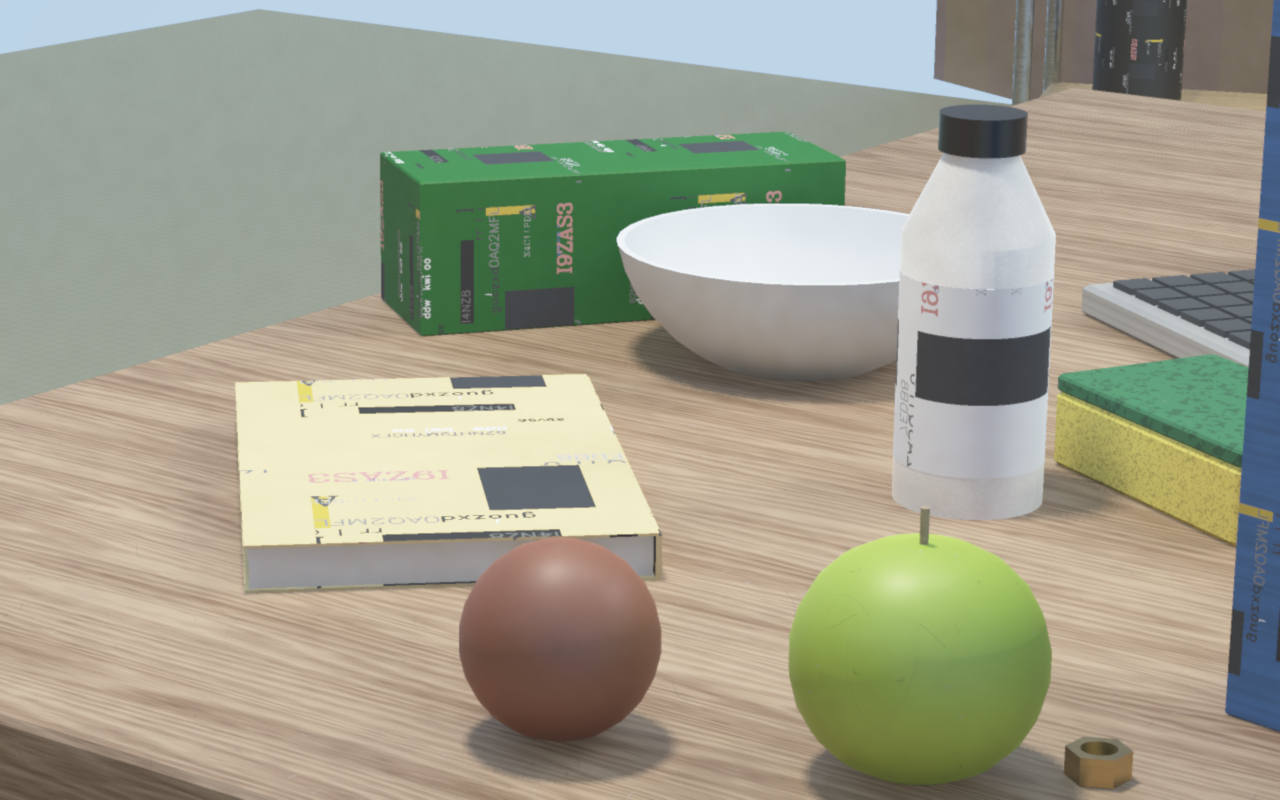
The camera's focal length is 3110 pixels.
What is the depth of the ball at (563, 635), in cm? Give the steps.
True size ≈ 5.6 cm
Opposite edges: (488, 711), (631, 567)
Size in the image = √((631 - 488)² + (711 - 567)²) = 203 px
Depth = focal length × true size / size in the image = 3110 × 5.6 / 203 = 85.8 cm
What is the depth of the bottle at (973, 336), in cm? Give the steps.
True size ≈ 14.2 cm
Opposite edges: (966, 519), (984, 105)
Size in the image = √((984 - 966)² + (519 - 105)²) = 414 px
Depth = focal length × true size / size in the image = 3110 × 14.2 / 414 = 106.7 cm
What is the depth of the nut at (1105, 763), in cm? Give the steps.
True size ≈ 1.9 cm
Opposite edges: (1064, 760), (1132, 765)
Size in the image = √((1132 - 1064)² + (765 - 760)²) = 68 px
Depth = focal length × true size / size in the image = 3110 × 1.9 / 68 = 86.9 cm
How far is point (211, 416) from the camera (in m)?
1.18
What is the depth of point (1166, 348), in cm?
128.6
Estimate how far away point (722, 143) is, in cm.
137.3
